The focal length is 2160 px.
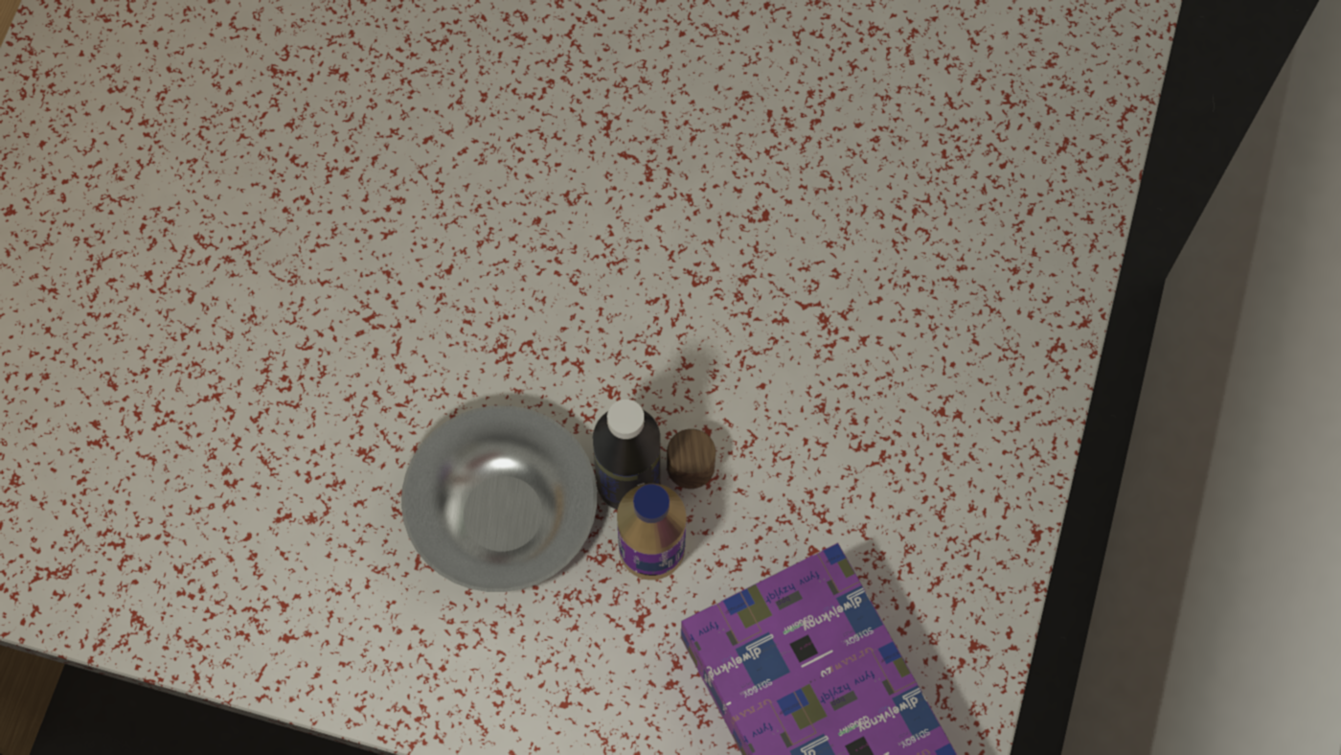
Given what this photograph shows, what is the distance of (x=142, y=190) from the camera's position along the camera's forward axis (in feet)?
6.687

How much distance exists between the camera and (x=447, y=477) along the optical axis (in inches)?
75.73

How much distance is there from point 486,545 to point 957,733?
0.443 m

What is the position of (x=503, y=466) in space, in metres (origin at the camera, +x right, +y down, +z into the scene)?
(-0.150, 0.080, 1.937)

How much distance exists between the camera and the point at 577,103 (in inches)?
81.62

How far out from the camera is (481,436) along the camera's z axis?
192.6 cm

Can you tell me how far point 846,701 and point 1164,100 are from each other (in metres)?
1.499

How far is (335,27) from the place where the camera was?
82.74 inches

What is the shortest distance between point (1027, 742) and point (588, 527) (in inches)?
41.02

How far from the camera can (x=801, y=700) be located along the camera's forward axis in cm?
180.6

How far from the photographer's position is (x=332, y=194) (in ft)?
6.686

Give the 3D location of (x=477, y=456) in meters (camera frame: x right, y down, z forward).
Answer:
(-0.173, 0.071, 1.933)

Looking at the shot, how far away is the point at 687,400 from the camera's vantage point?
1.966m

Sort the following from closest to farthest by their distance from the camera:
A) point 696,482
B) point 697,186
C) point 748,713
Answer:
point 748,713, point 696,482, point 697,186

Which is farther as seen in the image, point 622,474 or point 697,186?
point 697,186

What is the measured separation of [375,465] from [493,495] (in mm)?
111

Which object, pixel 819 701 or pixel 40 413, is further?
pixel 40 413
